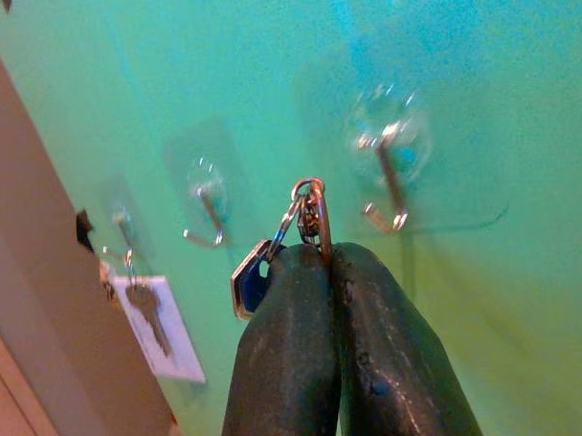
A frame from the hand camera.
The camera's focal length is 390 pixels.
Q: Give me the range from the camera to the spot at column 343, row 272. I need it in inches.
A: Close to 3.1 inches.
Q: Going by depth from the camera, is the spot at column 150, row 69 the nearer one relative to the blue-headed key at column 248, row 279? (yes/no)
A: no
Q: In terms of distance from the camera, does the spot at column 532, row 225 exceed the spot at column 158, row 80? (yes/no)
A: no
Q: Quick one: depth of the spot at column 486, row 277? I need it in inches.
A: About 4.4 inches.
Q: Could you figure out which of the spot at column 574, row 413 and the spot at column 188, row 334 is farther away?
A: It's the spot at column 188, row 334.
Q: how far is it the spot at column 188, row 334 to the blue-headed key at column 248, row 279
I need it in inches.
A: Around 6.9 inches, point to point.
